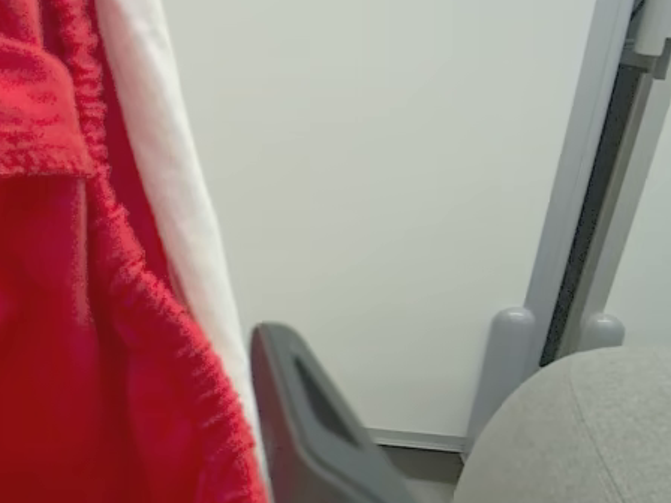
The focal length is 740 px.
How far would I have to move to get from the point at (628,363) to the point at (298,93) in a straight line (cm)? 35.8
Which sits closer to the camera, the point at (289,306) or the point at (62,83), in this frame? point at (62,83)
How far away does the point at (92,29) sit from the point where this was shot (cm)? 11.1
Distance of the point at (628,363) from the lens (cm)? 51.5
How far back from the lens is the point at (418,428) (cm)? 86.4
